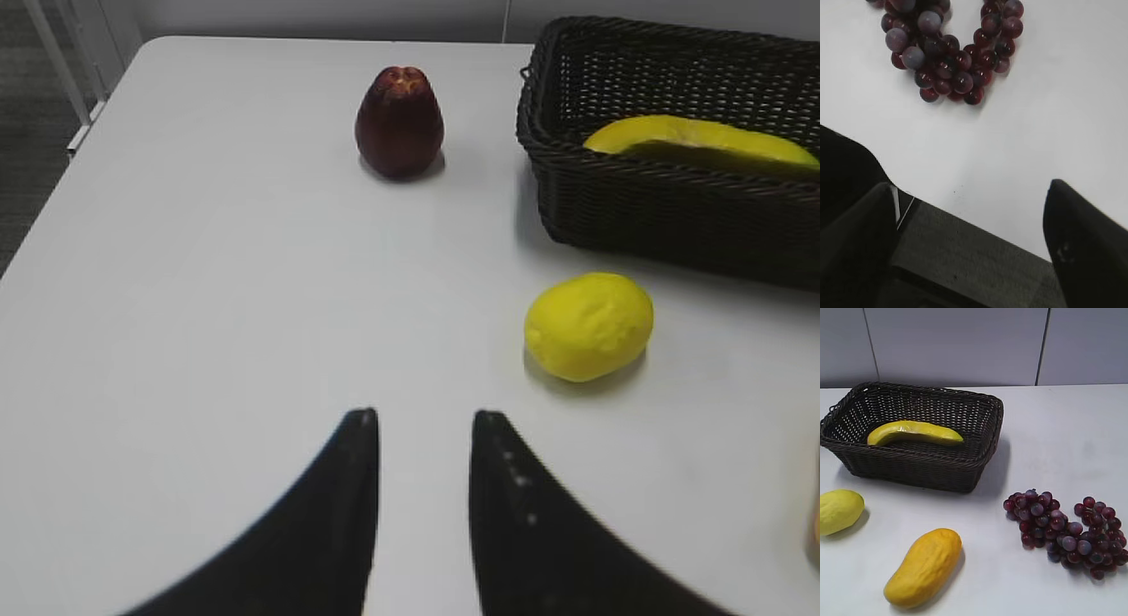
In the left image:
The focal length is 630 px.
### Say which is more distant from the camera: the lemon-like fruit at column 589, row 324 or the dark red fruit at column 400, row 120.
the dark red fruit

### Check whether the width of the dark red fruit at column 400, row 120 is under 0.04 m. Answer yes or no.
no

